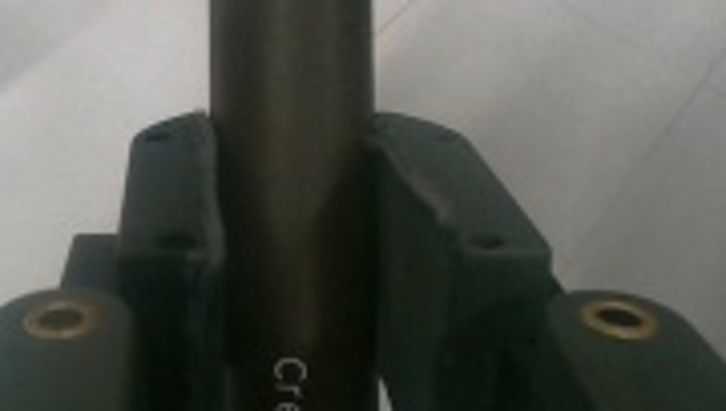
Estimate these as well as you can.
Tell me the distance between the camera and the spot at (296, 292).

Around 4 inches

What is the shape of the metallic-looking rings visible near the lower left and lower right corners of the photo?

The rings are round.

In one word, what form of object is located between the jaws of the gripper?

Cylinder

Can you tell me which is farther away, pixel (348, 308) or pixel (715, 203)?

Pixel (715, 203)

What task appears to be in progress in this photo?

Gripping or positioning around a dark cylinder

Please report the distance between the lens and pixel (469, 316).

Around 3 inches

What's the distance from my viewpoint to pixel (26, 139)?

Around 10 inches

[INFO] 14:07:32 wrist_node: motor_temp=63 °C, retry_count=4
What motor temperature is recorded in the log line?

63 °C

